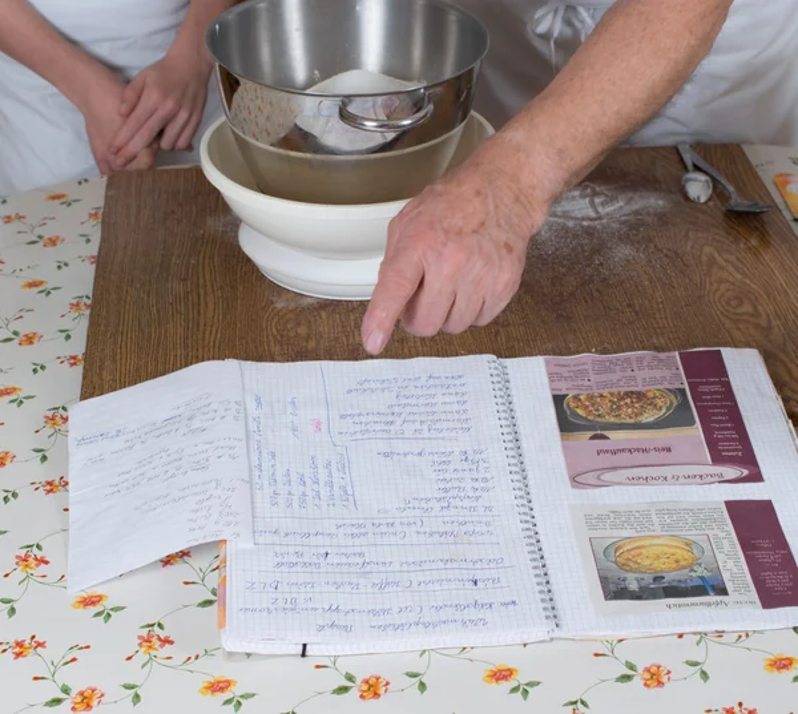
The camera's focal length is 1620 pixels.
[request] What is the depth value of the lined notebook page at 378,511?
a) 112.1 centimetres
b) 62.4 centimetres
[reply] a
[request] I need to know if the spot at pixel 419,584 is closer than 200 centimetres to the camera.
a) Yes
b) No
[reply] a
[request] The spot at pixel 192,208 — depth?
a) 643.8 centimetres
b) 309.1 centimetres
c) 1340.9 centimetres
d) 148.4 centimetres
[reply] d
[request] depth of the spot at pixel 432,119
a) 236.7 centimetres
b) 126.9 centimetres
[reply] b
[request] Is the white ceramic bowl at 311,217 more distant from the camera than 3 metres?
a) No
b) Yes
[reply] a
